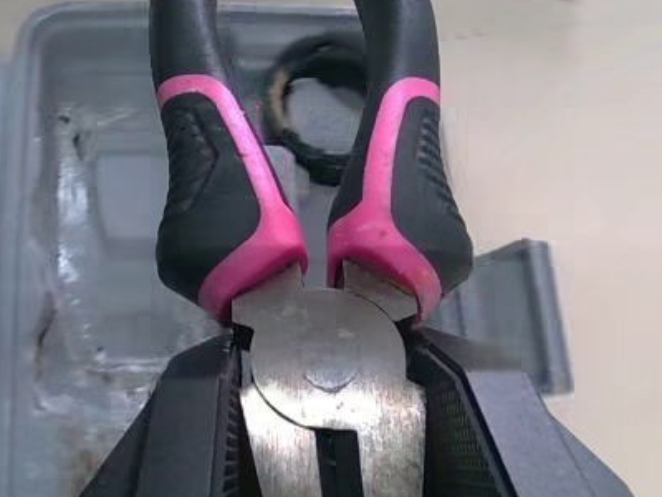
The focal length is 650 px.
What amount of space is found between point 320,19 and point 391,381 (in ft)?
0.477

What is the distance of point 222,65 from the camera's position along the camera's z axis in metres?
0.101

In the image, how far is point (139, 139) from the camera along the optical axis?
0.186 metres

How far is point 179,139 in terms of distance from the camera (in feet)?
0.309

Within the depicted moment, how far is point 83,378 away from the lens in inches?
6.37

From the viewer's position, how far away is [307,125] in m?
0.198

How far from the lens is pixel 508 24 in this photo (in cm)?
23.4

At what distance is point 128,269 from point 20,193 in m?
0.036

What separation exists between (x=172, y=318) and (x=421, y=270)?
0.334 ft

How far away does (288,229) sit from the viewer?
0.282 ft

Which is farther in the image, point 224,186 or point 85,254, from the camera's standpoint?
point 85,254

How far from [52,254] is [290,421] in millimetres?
119

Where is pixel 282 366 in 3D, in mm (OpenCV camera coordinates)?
(-6, 15, 81)

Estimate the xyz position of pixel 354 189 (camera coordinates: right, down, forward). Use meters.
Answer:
(0.003, -0.008, 0.091)

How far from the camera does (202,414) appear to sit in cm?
6.8

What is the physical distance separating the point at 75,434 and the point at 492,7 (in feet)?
0.629

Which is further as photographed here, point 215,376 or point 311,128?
point 311,128

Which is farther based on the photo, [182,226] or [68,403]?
[68,403]

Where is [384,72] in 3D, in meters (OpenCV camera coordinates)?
(0.008, -0.027, 0.104)

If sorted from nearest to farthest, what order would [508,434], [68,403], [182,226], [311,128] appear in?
[508,434] → [182,226] → [68,403] → [311,128]

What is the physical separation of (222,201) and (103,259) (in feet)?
0.324

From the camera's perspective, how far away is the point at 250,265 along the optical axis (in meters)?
0.084

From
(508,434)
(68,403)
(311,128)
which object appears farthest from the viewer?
(311,128)
